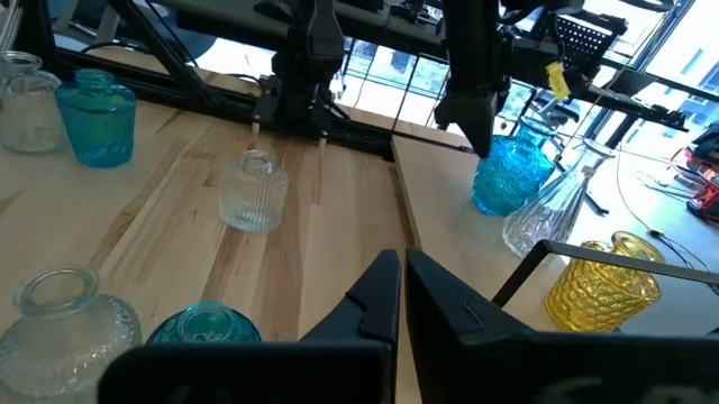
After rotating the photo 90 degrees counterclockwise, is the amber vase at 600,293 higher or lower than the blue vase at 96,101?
higher
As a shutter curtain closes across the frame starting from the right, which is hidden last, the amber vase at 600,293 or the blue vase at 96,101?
the blue vase
